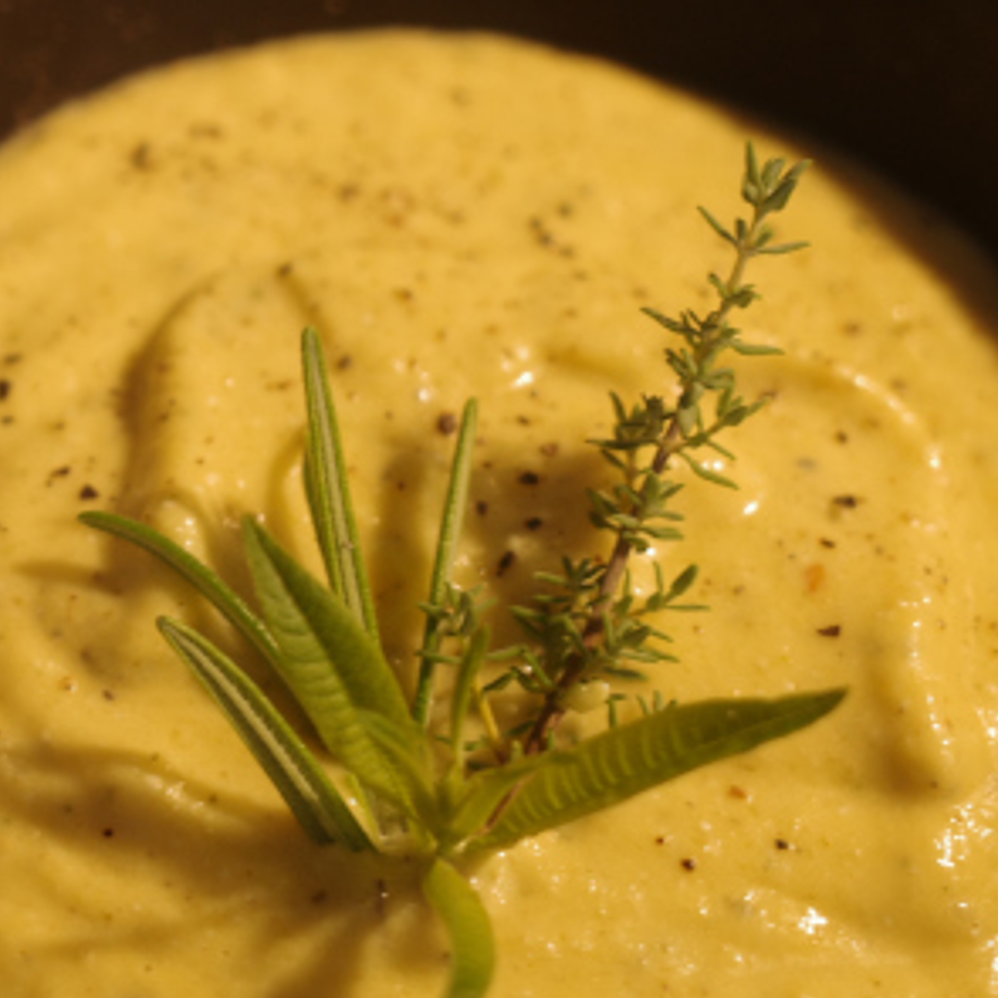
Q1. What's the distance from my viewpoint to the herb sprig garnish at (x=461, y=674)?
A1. Approximately 18.9 centimeters.

